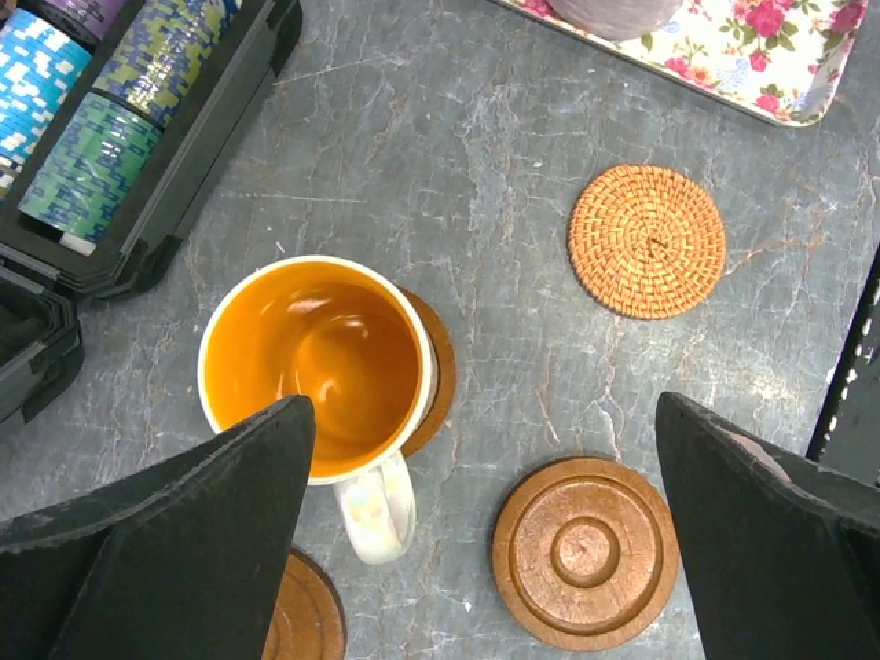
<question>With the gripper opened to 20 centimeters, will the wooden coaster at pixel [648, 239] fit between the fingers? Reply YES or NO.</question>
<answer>YES</answer>
